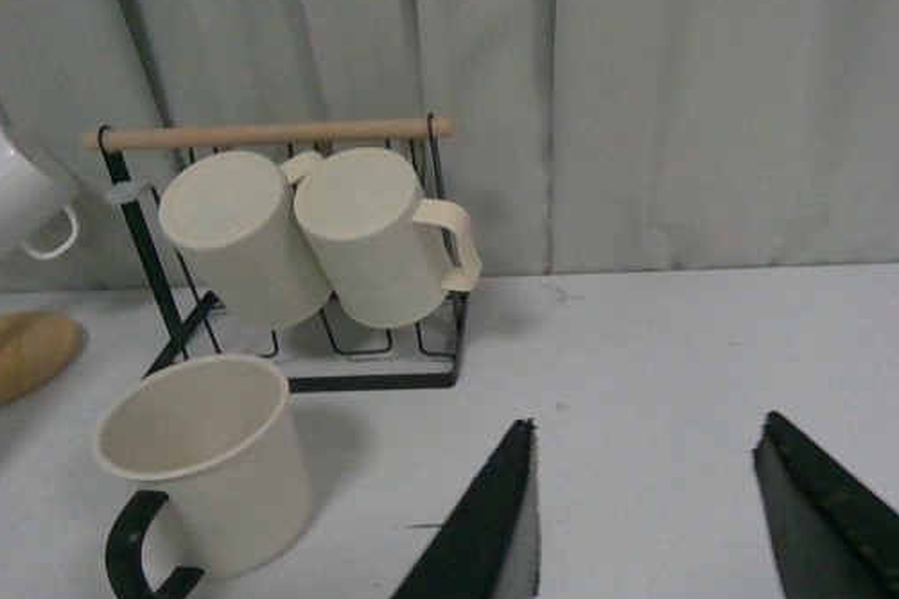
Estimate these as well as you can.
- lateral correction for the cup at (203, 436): left
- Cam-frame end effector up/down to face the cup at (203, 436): down
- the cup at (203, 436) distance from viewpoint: 41.6 cm
